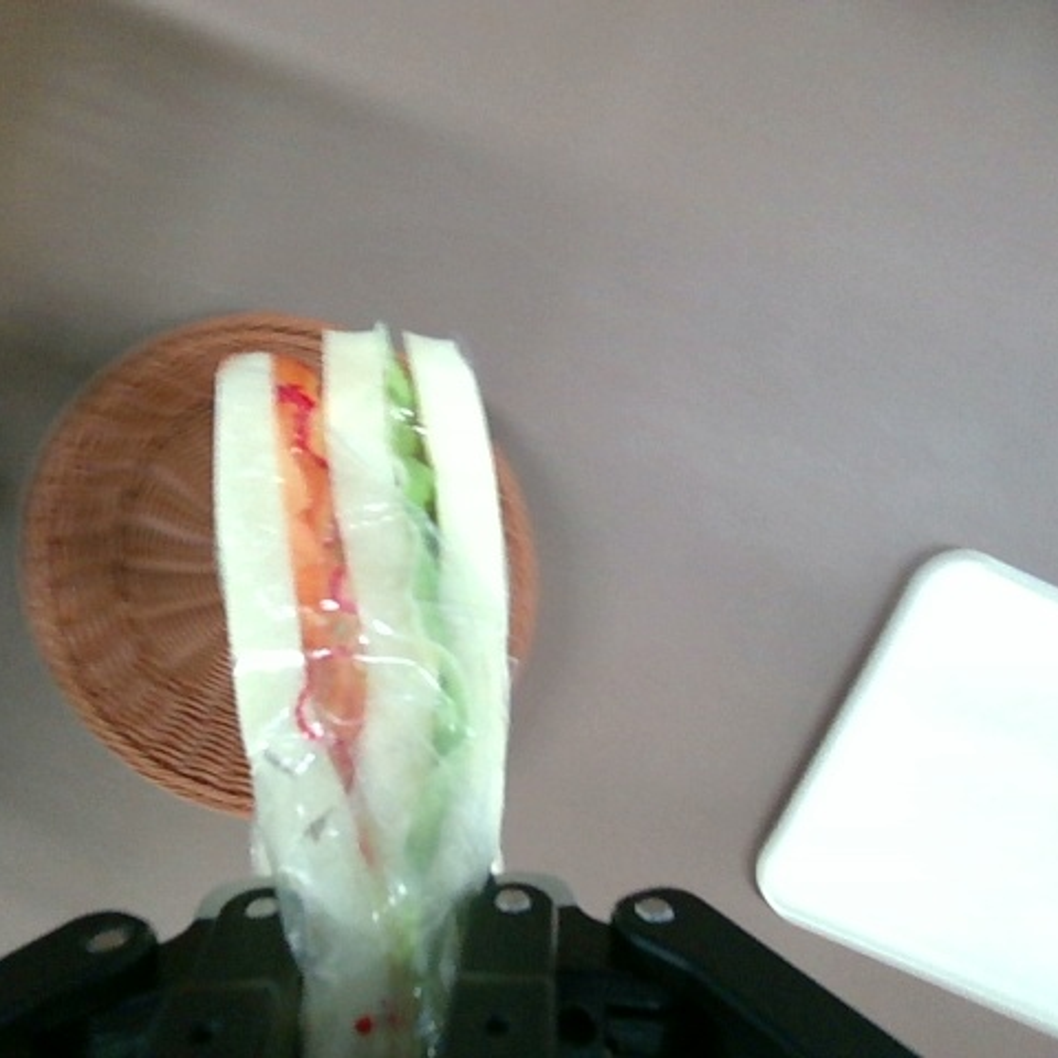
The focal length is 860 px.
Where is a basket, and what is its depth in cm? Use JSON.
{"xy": [135, 596], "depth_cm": 53.2}
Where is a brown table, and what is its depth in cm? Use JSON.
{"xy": [796, 265], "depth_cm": 49.9}
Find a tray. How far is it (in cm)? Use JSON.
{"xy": [1017, 816], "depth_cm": 55.2}
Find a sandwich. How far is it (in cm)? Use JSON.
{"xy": [373, 662], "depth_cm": 12.7}
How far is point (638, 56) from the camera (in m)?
0.482
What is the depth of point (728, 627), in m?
0.538
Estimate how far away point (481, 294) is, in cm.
50.7
